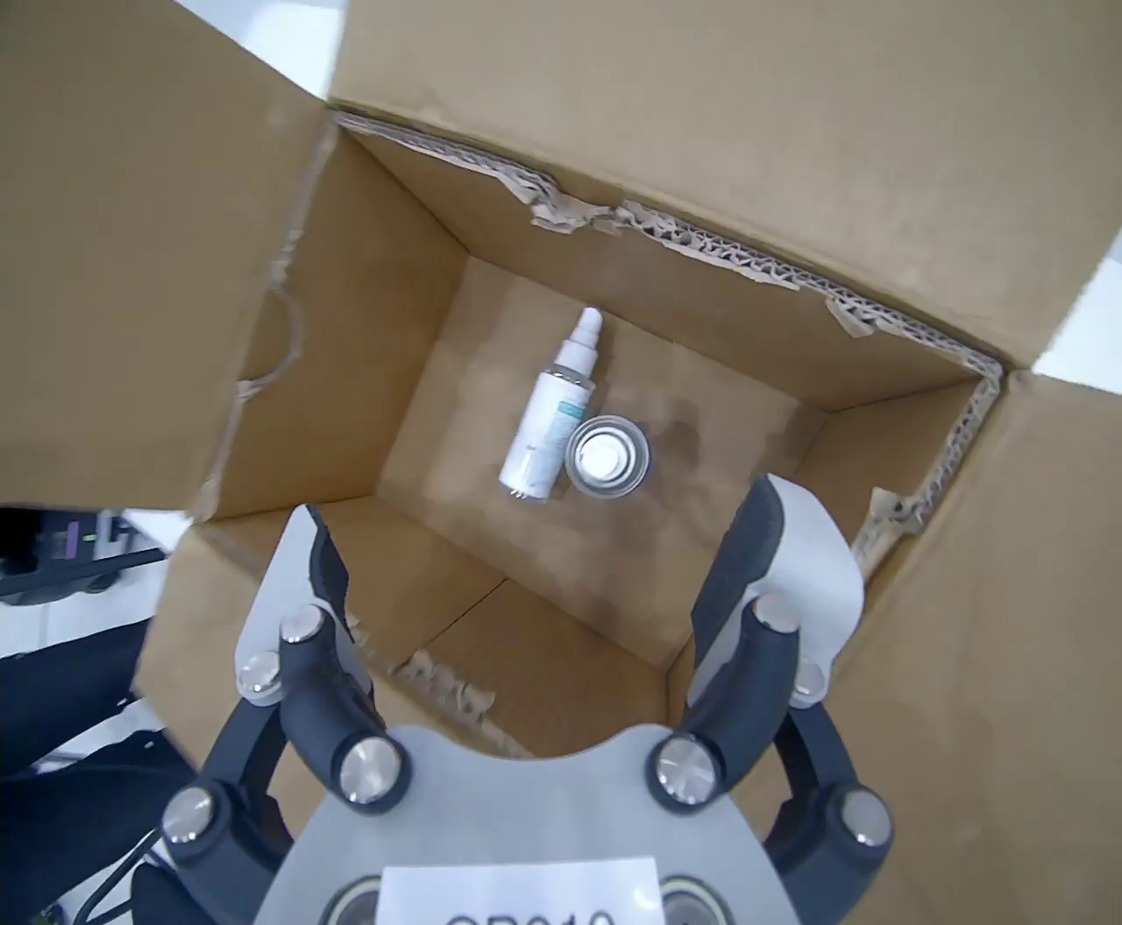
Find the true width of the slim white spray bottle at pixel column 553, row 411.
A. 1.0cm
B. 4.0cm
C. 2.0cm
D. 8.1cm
B.
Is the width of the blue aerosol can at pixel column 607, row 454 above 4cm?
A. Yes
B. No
A.
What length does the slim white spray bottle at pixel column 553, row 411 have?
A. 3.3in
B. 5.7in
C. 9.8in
B.
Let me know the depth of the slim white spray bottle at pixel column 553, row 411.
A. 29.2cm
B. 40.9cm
A.
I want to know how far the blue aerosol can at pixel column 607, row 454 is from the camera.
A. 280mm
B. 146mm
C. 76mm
A.
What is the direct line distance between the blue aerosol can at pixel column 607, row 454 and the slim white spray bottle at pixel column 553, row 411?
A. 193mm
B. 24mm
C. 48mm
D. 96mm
C.
